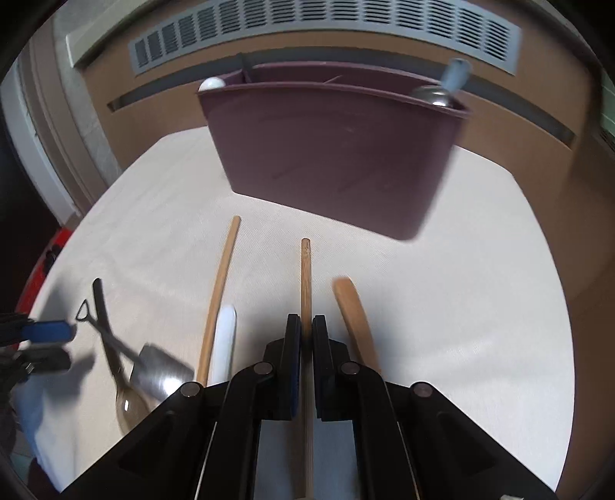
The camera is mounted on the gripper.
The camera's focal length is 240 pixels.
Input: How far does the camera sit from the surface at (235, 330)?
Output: Looking through the camera, the surface at (235, 330) is about 13.2 cm away.
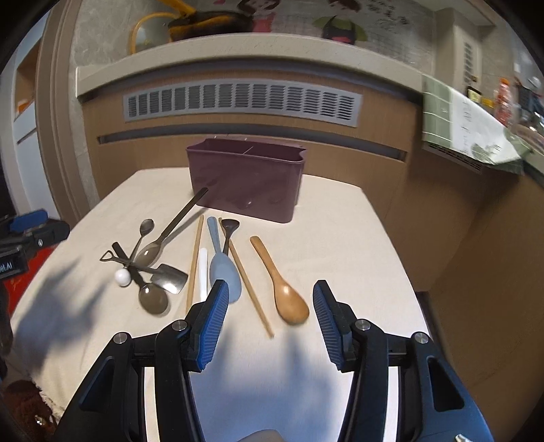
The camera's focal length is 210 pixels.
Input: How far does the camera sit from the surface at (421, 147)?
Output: Looking through the camera, the surface at (421, 147) is about 39.3 cm away.
